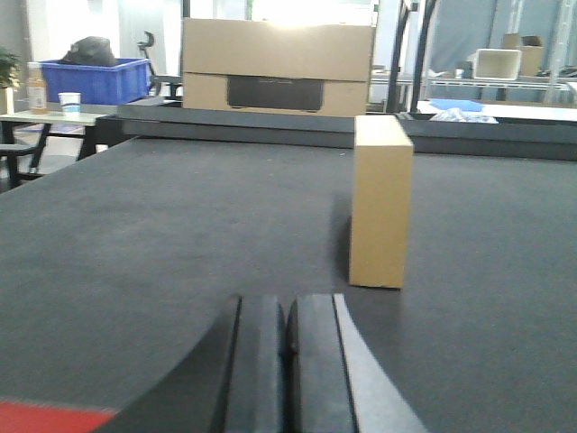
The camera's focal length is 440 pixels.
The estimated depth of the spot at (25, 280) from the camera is 44.9 centimeters.
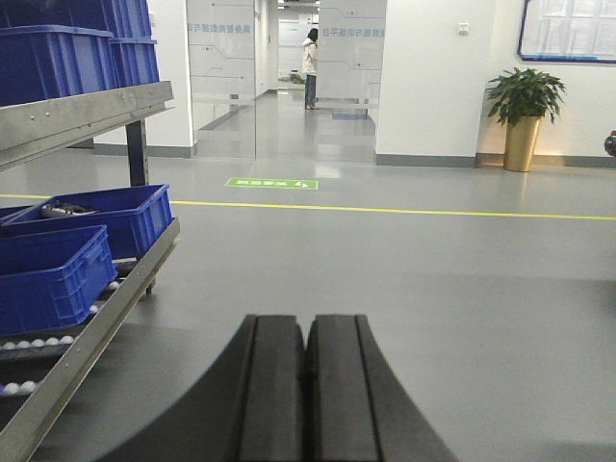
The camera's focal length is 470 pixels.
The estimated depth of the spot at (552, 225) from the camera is 299.1 centimeters.
